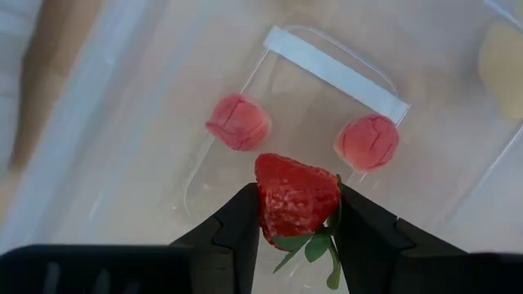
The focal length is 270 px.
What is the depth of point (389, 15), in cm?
13.4
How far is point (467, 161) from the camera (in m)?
0.144
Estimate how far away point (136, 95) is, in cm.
14.2
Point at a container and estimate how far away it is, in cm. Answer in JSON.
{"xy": [115, 175], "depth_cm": 14.8}
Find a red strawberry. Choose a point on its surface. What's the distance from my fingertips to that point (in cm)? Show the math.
Where the fingertips would meet: pixel (288, 196), depth ≈ 11.0 cm
Red strawberry: pixel (298, 190), depth ≈ 8.7 cm
Ahead = object depth - fingertip depth = 8.7 - 11.0 = -2.3 cm
Right of the fingertips ≈ 0.1 cm
Down from the fingertips ≈ -0.6 cm
Total distance = sqrt(ahead^2 + right^2 + down^2) = sqrt((-2.3)^2 + 0.1^2 + (-0.6)^2) = 2.4 cm
